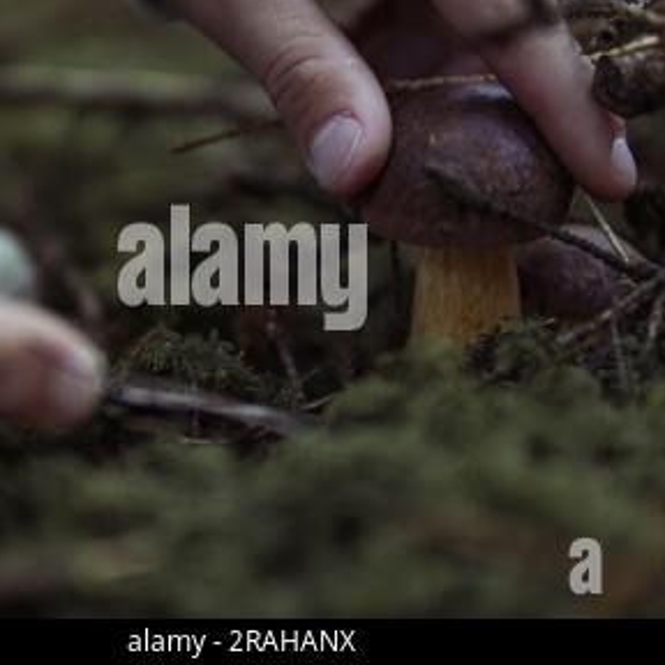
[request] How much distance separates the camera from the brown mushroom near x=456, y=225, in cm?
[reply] 41 centimeters
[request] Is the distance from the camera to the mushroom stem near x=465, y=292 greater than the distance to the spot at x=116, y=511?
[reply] yes
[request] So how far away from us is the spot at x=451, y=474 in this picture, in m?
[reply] 0.32 meters
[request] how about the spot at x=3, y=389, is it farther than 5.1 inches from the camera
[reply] yes
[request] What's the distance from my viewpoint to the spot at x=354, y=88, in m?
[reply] 0.42 meters
